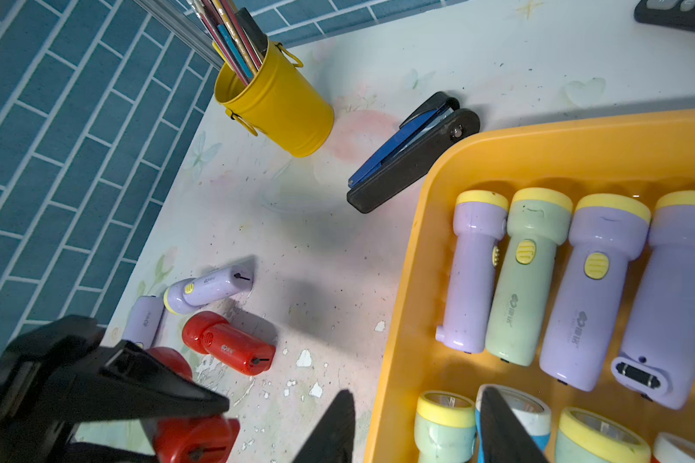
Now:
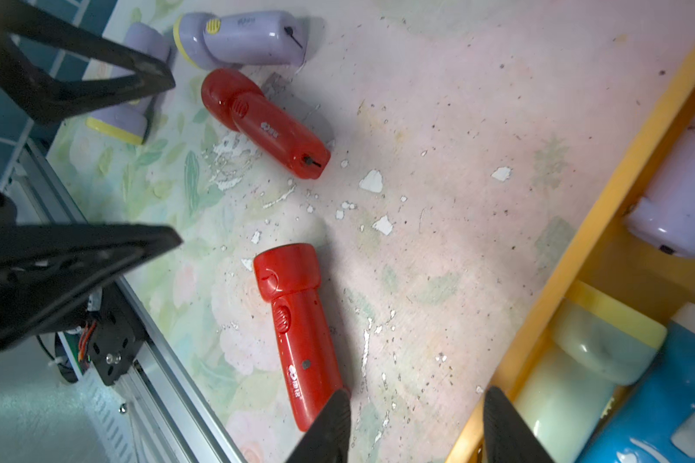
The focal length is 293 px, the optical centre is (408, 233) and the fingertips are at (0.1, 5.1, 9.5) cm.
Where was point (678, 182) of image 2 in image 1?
[448, 312]
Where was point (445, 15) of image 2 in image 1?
[328, 236]
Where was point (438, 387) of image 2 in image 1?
out of view
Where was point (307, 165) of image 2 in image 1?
[256, 364]
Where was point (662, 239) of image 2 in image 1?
[454, 348]
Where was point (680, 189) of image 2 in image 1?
[450, 316]
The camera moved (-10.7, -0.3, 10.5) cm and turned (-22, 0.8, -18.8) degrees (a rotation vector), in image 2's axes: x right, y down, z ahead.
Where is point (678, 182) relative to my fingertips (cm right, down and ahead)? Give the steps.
In image 1: (448, 312)
Lens distortion: small
Without the rotation = (448, 312) rotated by (22, -0.8, 18.8) degrees = (434, 207)
Shift in x = 434 − 678 = -244 px
Pixels from centre = 434 − 408 = 26 px
Depth = (focal length × move right − pixels from centre × move ahead) / shift = (293 × (-10.7) − 26 × 10.5) / (-244) = (-3135.1 − 273) / (-244) = -3408.1 / (-244) = 14.0 cm
Right of the camera = (x − centre x) × depth / focal length = (678 − 408) × 14.0 / 293 = 12.9 cm
Down from the camera = (y − centre y) × depth / focal length = (182 − 233) × 14.0 / 293 = -2.4 cm
From the fingertips = (right, down, depth) − fingertips = (12.9, -2.4, 14.0) − (0.1, 5.1, 9.5) = (12.8, -7.5, 4.5) cm
Would the fingertips close on that exact spot? no
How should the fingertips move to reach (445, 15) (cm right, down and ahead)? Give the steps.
In image 1: (328, 236)
Lens distortion: small
Without the rotation = (328, 236) rotated by (22, -0.8, 18.8) degrees = (339, 89)
Shift in x = 339 − 445 = -106 px
Pixels from centre = 339 − 408 = -69 px
Depth = (focal length × move right − pixels from centre × move ahead) / shift = (293 × (-10.7) − (-69) × 10.5) / (-106) = (-3135.1 − (-724.5)) / (-106) = -2410.6 / (-106) = 22.7 cm
Right of the camera ≈ 2.9 cm
Down from the camera ≈ -15.8 cm
From the fingertips = (right, down, depth) − fingertips = (2.9, -15.8, 22.7) − (0.1, 5.1, 9.5) = (2.8, -20.9, 13.2) cm
Would the fingertips close on that exact spot? no
